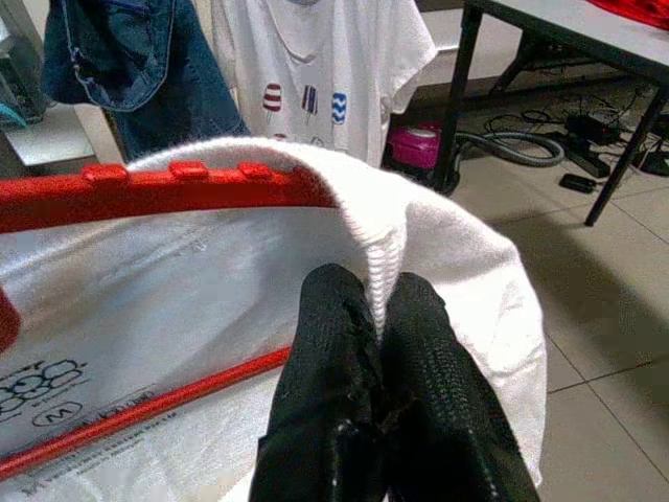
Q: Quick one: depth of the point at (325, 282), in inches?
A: 2.9in
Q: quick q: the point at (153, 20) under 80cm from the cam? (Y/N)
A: Y
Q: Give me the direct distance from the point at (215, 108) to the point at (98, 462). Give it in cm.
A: 51.2cm
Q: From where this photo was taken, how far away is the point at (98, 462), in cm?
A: 16.2cm
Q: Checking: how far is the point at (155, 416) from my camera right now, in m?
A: 0.166m
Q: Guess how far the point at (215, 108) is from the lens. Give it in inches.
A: 23.1in
